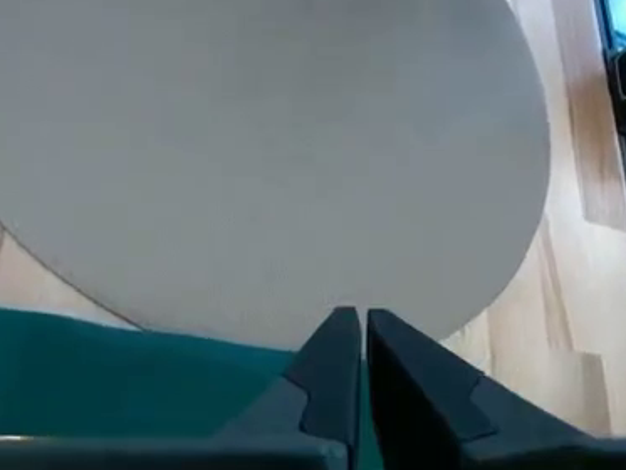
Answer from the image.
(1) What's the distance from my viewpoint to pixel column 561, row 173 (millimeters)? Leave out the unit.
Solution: 372
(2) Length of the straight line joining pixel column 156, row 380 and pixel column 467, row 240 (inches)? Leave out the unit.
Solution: 7.5
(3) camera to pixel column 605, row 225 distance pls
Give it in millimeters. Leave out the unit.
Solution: 372
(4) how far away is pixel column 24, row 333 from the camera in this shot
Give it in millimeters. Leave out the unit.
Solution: 203
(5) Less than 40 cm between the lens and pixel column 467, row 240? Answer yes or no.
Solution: yes
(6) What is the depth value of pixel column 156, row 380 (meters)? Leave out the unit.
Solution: 0.218
